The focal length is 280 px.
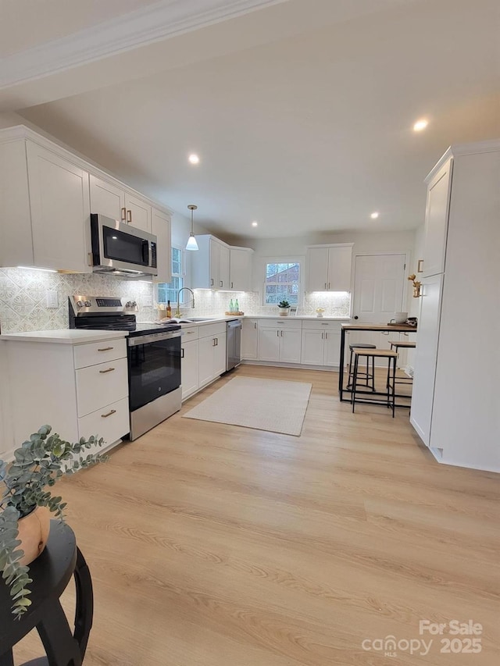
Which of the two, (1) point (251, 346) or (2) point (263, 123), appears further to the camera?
(1) point (251, 346)

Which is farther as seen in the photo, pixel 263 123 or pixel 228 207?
pixel 228 207

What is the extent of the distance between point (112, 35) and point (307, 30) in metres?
1.02

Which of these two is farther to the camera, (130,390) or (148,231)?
(148,231)

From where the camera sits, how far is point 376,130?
7.41ft

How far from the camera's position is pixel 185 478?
1956 millimetres

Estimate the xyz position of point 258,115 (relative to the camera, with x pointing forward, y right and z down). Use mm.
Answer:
(2100, 67, -1627)

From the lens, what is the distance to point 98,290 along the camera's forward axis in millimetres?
2760

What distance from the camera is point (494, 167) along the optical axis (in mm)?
1881

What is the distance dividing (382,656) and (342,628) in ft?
0.46

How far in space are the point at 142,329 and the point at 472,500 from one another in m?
2.70

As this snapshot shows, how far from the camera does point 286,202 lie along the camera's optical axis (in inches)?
153

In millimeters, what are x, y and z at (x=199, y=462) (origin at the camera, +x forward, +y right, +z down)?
(2148, -386, 994)

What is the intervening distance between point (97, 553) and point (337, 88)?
301cm

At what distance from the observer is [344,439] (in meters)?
2.53

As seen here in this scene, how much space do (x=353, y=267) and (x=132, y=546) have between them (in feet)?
17.6

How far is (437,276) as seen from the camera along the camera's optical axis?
2.17 meters

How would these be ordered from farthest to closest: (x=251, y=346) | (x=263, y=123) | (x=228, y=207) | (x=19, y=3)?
(x=251, y=346)
(x=228, y=207)
(x=263, y=123)
(x=19, y=3)

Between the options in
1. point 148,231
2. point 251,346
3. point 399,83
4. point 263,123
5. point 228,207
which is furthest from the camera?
point 251,346

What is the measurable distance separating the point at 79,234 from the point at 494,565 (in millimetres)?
3291

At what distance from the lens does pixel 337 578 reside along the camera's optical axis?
1.25 metres

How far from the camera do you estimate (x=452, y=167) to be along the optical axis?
6.40 ft

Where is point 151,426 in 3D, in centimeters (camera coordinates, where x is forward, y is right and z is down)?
(270, -94, 90)
